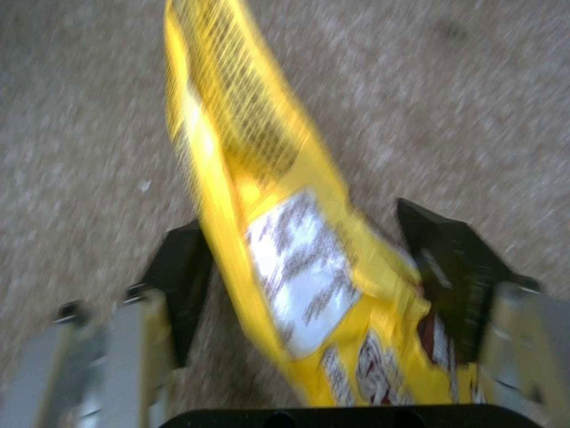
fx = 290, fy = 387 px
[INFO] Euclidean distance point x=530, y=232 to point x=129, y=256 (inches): 7.0
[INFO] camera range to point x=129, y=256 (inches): 5.0
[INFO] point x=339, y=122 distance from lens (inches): 5.7
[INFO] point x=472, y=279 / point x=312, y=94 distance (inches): 3.8
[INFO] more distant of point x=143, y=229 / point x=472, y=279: point x=143, y=229
